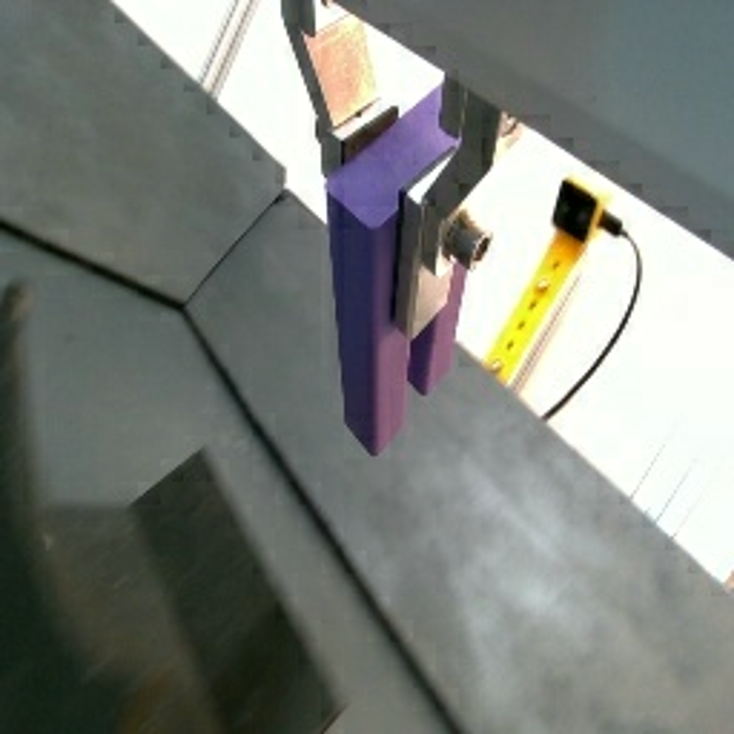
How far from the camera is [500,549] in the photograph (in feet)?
1.056

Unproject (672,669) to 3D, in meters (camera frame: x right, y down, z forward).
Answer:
(0.196, 0.140, 0.278)

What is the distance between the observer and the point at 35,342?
0.901 ft

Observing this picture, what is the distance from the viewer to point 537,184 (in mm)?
524

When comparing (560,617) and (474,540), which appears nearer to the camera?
(560,617)

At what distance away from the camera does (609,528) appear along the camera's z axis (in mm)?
332

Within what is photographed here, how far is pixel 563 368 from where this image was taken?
0.486 meters

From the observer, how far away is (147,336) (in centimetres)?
38.6

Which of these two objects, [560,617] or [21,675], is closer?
[21,675]

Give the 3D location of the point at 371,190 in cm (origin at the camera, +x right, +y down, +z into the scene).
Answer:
(0.4, -3.8, 12.5)

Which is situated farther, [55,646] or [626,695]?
[626,695]

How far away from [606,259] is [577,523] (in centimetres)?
25.1

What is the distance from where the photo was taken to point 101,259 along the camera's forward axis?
0.406 meters

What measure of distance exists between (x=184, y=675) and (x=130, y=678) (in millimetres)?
21

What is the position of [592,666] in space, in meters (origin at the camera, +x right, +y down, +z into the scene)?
(0.146, 0.139, 0.278)

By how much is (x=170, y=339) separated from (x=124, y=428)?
15.2cm

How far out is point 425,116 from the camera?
13.7cm

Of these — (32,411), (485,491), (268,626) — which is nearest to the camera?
(268,626)

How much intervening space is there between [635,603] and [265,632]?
0.257m

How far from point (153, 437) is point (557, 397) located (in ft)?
1.317

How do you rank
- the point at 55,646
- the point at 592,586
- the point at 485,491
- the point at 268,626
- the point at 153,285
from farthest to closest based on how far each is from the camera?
the point at 153,285
the point at 485,491
the point at 592,586
the point at 268,626
the point at 55,646

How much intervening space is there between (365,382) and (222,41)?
3.074ft

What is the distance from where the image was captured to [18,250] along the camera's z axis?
1.131ft
